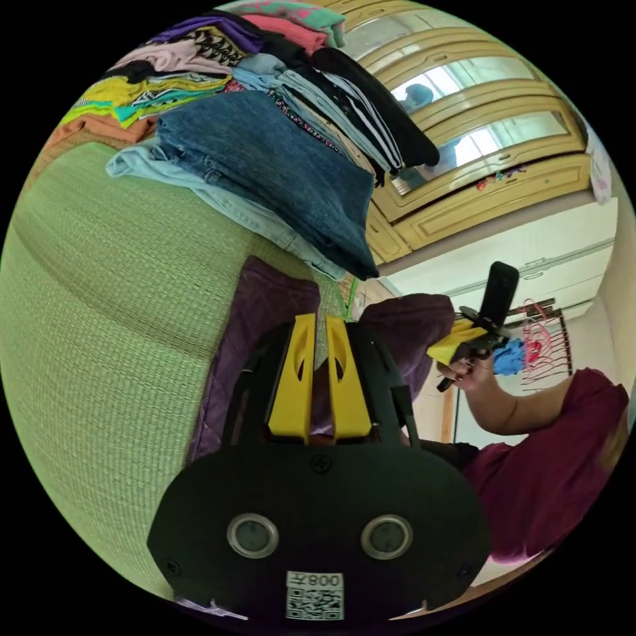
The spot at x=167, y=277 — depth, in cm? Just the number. 24.8
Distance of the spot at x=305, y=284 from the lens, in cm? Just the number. 38.5
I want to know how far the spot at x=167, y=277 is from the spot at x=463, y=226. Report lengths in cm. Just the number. 212.8
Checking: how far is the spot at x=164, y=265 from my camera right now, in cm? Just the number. 24.5
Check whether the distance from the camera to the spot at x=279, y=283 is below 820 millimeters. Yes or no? yes
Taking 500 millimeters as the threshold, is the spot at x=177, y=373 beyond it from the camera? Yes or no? no
